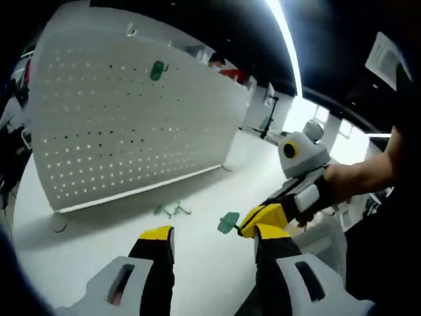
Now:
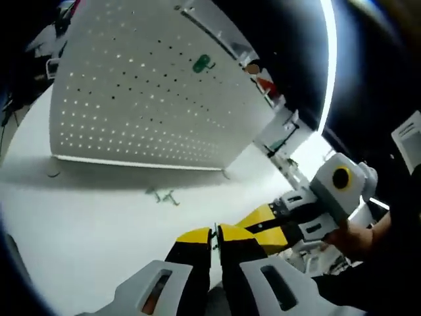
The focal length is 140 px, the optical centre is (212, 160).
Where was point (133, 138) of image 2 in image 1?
[123, 166]
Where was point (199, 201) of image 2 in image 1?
[210, 203]
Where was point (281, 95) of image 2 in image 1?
[250, 77]
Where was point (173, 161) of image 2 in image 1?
[171, 175]
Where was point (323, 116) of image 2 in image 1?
[297, 80]
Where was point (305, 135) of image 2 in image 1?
[288, 104]
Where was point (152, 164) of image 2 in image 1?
[151, 185]
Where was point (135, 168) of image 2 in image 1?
[136, 194]
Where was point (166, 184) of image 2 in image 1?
[171, 198]
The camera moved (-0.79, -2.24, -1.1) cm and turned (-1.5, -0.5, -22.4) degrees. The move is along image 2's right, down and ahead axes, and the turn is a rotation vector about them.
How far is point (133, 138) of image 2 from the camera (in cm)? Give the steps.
Match in image 1: (123, 166)
Lens distortion: too large to triangulate
Estimated depth ≈ 29.4 cm
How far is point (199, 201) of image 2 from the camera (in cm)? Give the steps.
Match in image 1: (210, 203)
Lens distortion: small
Corrected for the turn = (210, 203) rotated by (1.5, 0.5, 22.4) degrees = (196, 195)
Disparity in y = 195 - 201 = -6 px, too small to triangulate
Estimated depth ≈ 43.3 cm
